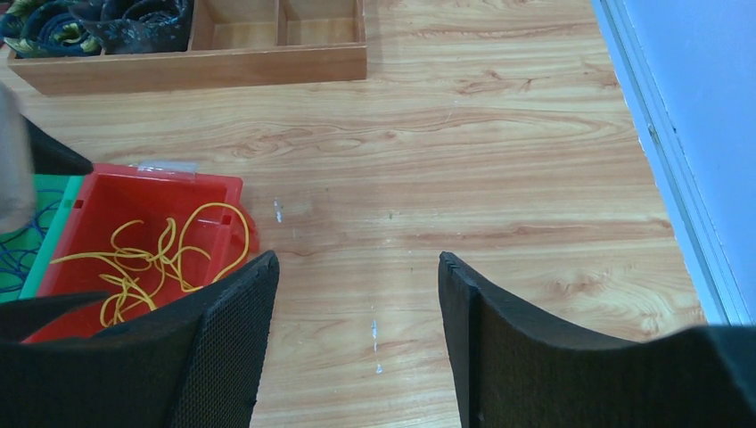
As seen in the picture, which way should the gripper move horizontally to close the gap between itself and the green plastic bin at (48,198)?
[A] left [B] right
A
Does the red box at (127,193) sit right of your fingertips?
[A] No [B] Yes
A
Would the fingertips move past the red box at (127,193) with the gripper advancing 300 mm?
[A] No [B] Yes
B
